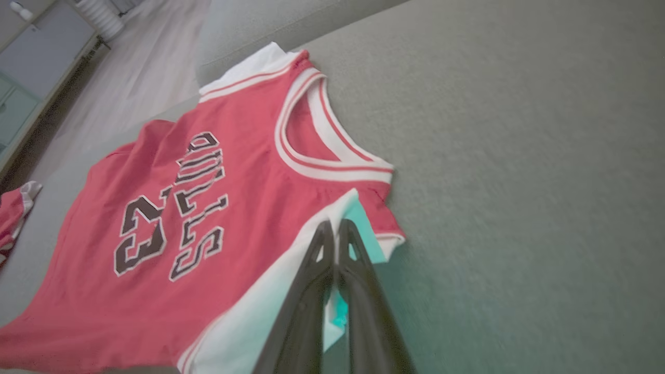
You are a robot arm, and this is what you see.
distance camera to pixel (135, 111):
141.5 cm.
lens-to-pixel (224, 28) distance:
54.9 cm.
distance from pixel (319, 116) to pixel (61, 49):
297.1 cm.
